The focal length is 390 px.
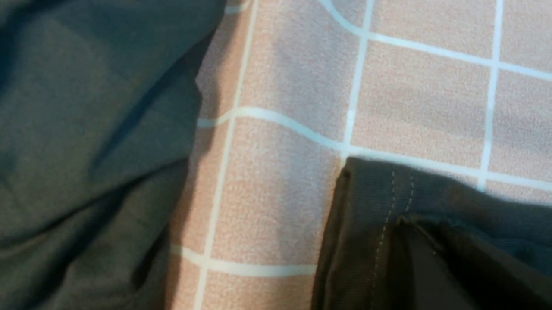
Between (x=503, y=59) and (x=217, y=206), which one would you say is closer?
(x=217, y=206)

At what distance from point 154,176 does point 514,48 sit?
5.32 inches

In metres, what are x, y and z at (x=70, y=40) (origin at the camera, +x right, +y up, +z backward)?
(-0.057, 0.033, -0.108)

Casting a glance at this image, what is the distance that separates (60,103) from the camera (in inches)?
4.17

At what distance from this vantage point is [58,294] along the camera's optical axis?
0.103m

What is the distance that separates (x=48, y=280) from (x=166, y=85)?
0.060 m

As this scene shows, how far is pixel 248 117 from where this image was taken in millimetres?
108

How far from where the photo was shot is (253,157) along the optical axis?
107mm

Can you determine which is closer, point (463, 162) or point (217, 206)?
point (217, 206)

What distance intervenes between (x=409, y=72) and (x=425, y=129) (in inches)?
0.82

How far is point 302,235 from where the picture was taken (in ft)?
0.374

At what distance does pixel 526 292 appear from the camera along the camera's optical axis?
8.5cm

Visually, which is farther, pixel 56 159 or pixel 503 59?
pixel 503 59

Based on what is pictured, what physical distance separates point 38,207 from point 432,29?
5.42 inches

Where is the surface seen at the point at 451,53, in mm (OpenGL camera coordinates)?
(63, 38, -141)

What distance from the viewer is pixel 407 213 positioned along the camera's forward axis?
0.121m

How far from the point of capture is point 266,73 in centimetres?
11.1

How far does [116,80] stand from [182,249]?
0.051m

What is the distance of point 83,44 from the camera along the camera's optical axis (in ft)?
0.353

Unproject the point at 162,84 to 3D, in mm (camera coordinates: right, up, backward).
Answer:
(-32, 21, -109)

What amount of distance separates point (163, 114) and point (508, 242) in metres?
0.114
